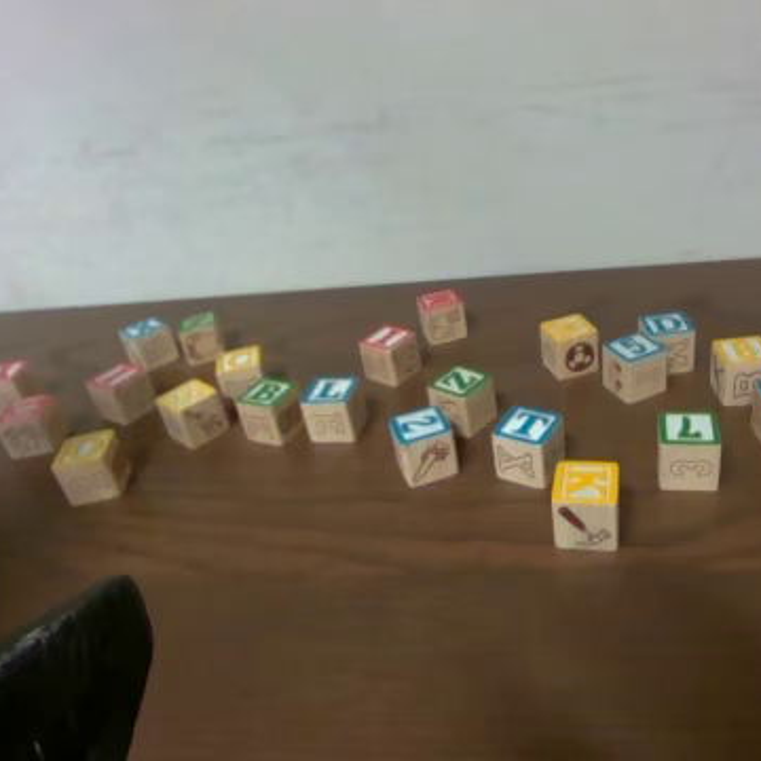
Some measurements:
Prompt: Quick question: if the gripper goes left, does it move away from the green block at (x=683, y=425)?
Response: Yes.

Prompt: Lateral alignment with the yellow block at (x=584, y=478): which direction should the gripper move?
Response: Right.

